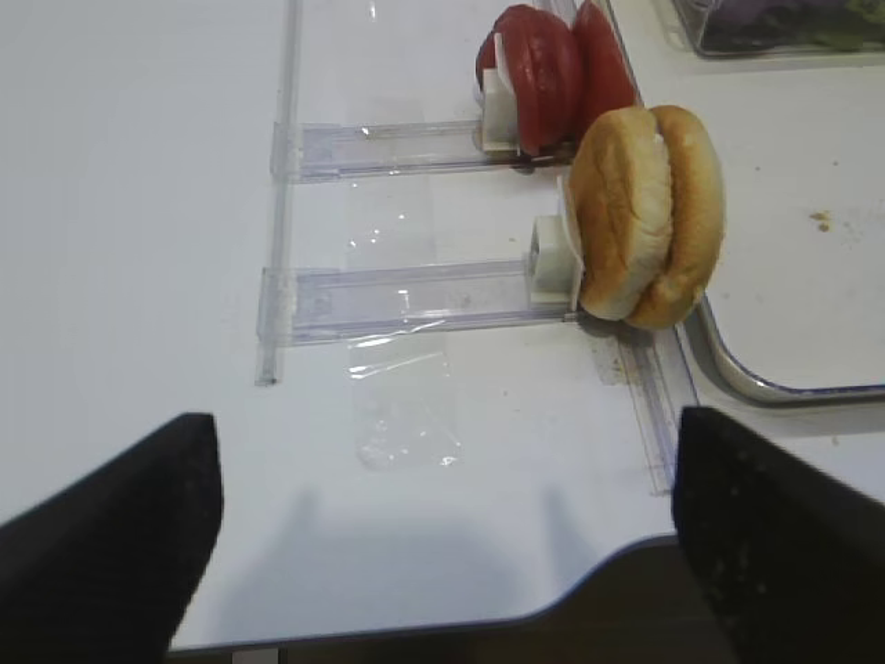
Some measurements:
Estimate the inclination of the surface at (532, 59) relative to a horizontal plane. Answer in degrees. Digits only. 23
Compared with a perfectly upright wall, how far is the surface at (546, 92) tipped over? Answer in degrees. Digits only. 45
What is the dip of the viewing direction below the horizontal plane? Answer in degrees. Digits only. 60
